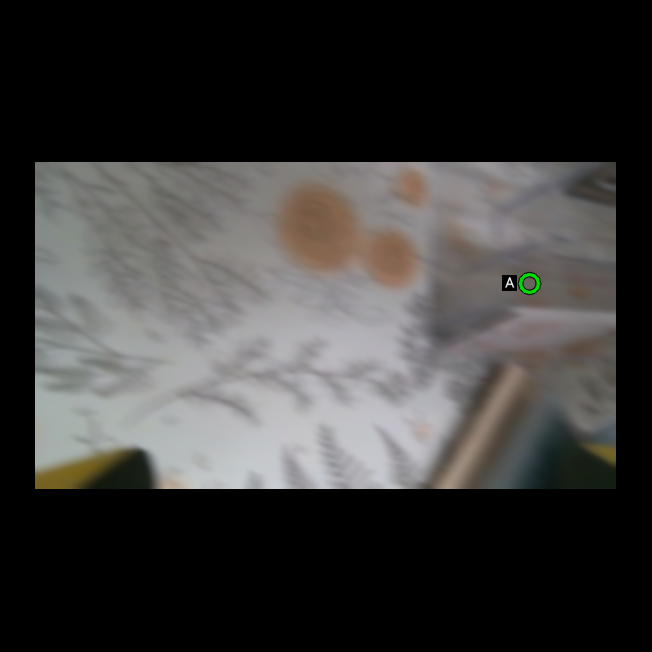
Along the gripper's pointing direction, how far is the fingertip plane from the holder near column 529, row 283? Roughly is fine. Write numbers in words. seventeen centimetres
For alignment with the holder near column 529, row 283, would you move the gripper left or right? right
